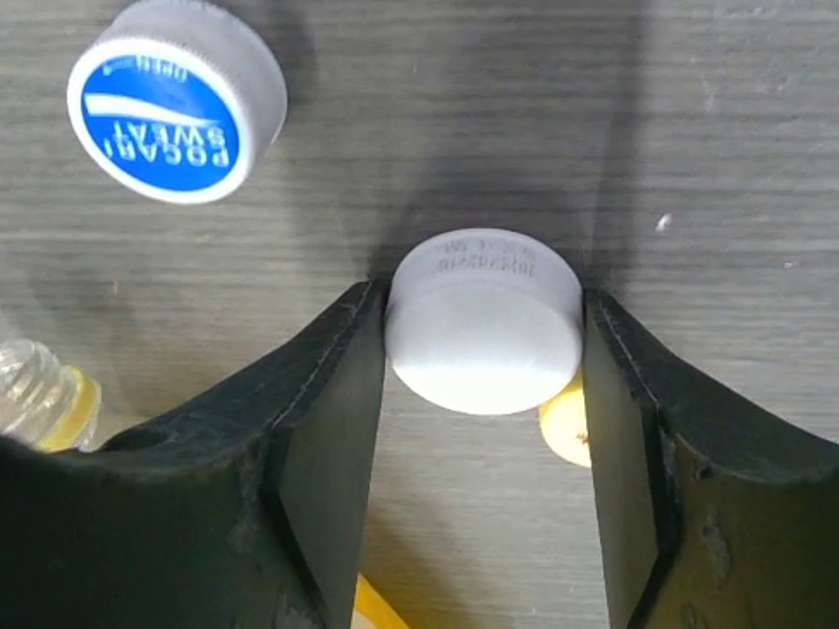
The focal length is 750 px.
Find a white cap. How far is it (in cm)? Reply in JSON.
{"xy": [176, 83], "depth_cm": 10.8}
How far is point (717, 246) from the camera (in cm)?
14.0
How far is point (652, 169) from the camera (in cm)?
13.0
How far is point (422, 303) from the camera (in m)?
0.137
